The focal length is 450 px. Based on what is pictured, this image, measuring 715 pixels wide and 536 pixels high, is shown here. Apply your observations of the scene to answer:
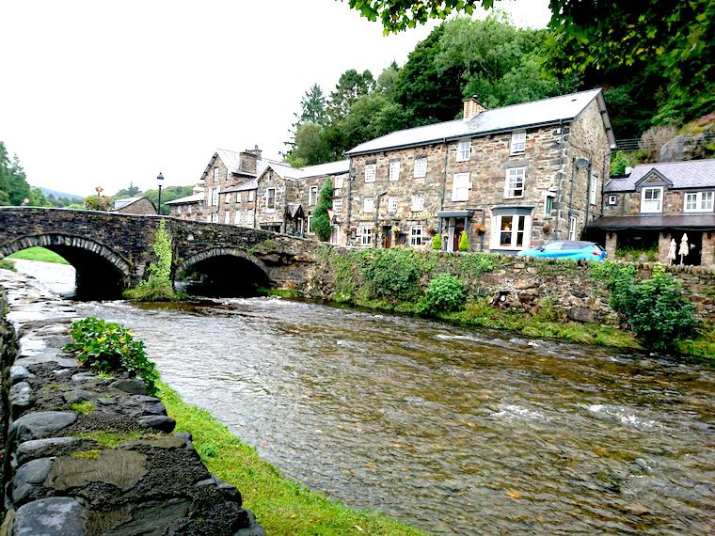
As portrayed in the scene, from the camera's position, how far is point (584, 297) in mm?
16703

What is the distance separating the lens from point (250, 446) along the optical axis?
6.03 meters

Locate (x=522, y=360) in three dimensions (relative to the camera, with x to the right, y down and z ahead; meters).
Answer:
(4.53, 2.54, 12.32)

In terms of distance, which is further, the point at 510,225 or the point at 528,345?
the point at 510,225

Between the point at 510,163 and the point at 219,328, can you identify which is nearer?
the point at 219,328

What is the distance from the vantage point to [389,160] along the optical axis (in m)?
32.8

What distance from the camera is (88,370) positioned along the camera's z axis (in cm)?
479

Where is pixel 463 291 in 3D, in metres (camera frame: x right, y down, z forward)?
(4.59, 1.04, 19.50)

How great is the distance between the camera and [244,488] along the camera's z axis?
450 centimetres

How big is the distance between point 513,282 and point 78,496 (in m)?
17.8

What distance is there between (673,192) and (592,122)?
6.88m

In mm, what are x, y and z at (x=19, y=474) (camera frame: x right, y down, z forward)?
(-2029, 1239, 2695)

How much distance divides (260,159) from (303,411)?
48629mm

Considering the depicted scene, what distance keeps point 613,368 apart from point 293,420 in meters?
9.30

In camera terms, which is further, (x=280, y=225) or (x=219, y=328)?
(x=280, y=225)

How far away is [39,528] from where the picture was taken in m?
2.23

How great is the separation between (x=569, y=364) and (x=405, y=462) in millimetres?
8111

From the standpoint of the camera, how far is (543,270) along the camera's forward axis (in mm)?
17750

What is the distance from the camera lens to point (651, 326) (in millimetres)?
14555

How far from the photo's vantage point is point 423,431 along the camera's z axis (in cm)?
697

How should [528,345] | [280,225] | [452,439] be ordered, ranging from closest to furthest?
[452,439] < [528,345] < [280,225]

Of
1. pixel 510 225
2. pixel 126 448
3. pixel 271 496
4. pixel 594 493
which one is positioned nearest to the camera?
pixel 126 448

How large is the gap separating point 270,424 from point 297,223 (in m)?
35.4
